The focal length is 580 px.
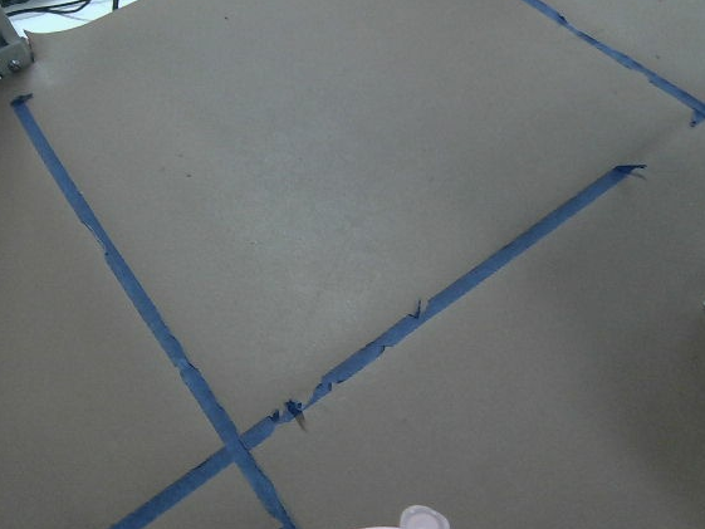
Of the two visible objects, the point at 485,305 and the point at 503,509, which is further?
the point at 485,305

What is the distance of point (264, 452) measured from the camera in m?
0.311

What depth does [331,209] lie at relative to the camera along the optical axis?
395mm

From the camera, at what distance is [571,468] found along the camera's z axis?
30.0 cm

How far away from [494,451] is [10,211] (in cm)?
35.7

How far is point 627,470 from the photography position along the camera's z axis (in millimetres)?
299

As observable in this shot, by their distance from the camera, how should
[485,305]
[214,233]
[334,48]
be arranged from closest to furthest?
[485,305] < [214,233] < [334,48]

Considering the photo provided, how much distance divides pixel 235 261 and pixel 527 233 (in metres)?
0.188

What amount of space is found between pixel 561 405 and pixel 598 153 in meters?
0.188

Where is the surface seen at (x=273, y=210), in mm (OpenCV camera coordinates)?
(-54, -37, 397)

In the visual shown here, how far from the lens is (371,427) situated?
31.6 cm

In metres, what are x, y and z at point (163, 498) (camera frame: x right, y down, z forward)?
(-0.098, 0.122, 0.300)

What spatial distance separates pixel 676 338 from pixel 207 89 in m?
0.372

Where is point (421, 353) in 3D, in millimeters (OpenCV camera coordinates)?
(40, 51, 338)

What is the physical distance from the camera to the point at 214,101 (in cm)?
45.6

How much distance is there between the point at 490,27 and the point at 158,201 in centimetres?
30.3

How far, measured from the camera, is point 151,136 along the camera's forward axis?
439mm

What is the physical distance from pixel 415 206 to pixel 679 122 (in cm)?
20.3

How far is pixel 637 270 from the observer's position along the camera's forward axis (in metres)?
0.360

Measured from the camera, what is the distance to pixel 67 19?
687mm

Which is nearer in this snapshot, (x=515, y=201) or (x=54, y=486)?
(x=54, y=486)

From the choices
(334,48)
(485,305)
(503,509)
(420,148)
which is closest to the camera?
(503,509)

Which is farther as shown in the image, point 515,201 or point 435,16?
point 435,16
